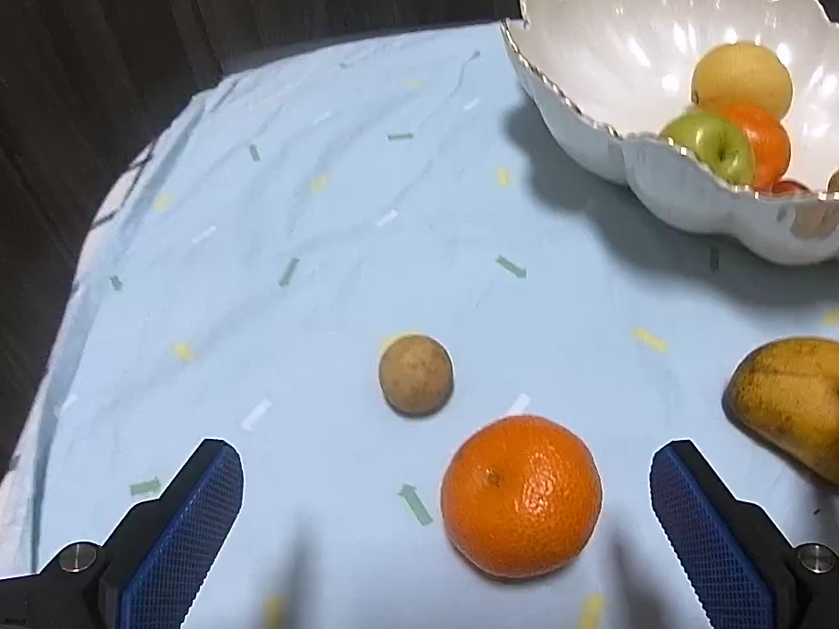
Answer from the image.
### If the mango near (821, 414) is struck on the side facing away from the small brown fruit near (416, 371), which way does it get knocked from the camera's view, left or right?
left

### Hit the mango near (821, 414) from its right side, as seen in the image: would it move toward the picture's middle?
yes

### If an object sitting exactly at the photo's centre swapped places with the white scalloped bowl near (685, 204), which way would the white scalloped bowl near (685, 204) move, right or left?
left

